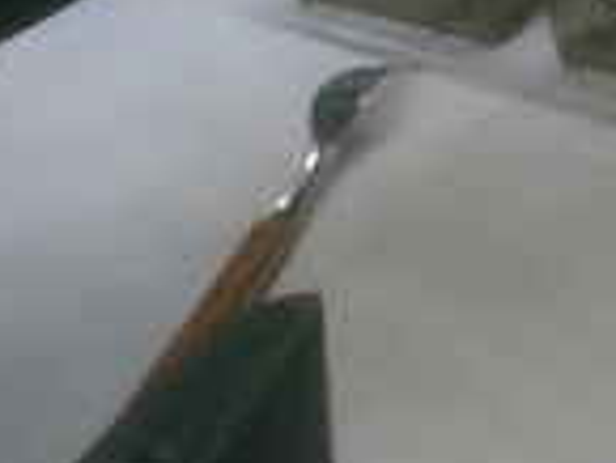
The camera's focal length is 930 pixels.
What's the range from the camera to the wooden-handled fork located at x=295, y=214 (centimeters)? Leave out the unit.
33.0
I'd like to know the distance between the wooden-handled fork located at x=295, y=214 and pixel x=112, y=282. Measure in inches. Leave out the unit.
2.8
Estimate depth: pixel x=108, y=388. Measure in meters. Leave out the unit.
0.306
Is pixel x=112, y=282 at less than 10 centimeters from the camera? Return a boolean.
false
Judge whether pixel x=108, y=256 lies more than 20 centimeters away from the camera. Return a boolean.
true
